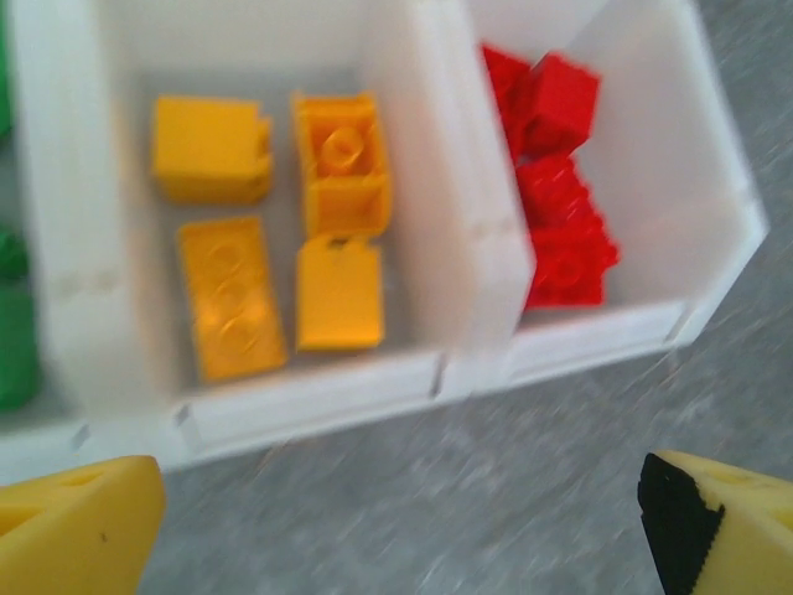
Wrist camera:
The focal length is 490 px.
**Question:** Left or right of the gripper: the orange-yellow lego @ <238, 335>? Answer in JSON.
**Answer:** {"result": "left"}

**Question:** Which is closest to the gripper fingers — the red lego @ <560, 112> or the green lego @ <20, 372>? Answer in JSON.
**Answer:** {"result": "green lego"}

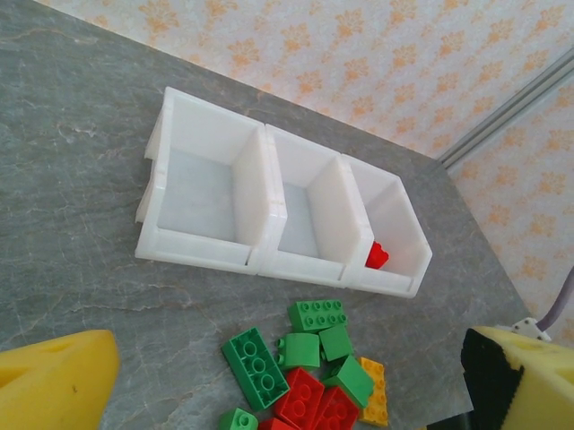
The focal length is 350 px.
**Question:** Left or right of the gripper: the orange-yellow brick? Answer in JSON.
**Answer:** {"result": "right"}

